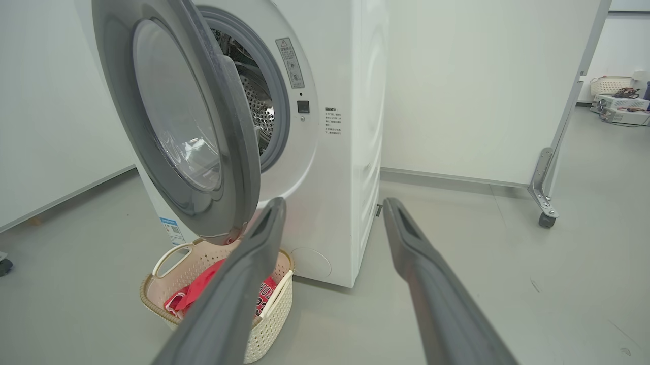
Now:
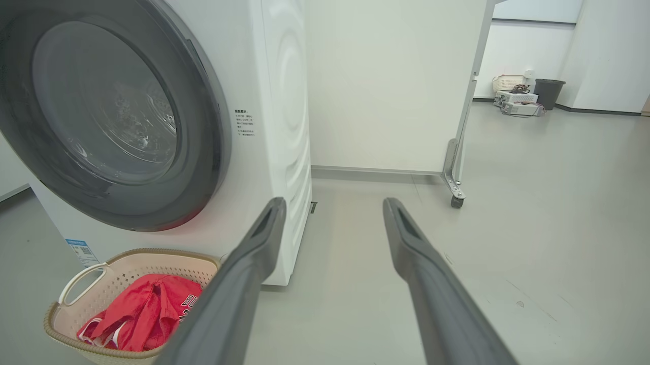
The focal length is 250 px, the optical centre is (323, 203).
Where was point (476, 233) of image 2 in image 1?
[570, 259]
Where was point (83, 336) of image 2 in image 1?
[169, 307]
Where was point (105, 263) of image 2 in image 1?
[192, 243]
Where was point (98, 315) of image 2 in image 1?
[182, 290]
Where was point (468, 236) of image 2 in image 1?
[560, 261]
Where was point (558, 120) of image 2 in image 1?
out of view
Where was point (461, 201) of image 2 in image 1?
[552, 220]
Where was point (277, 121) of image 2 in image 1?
[362, 120]
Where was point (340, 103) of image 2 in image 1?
[417, 104]
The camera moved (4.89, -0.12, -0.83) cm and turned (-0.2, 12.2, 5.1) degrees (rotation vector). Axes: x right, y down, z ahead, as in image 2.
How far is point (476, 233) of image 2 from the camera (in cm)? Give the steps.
In image 1: (570, 259)
Lens distortion: too large to triangulate
Depth by eye ≈ 85.7 cm
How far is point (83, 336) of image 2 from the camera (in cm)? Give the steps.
In image 1: (169, 307)
Lens distortion: too large to triangulate
Depth by eye ≈ 48.1 cm
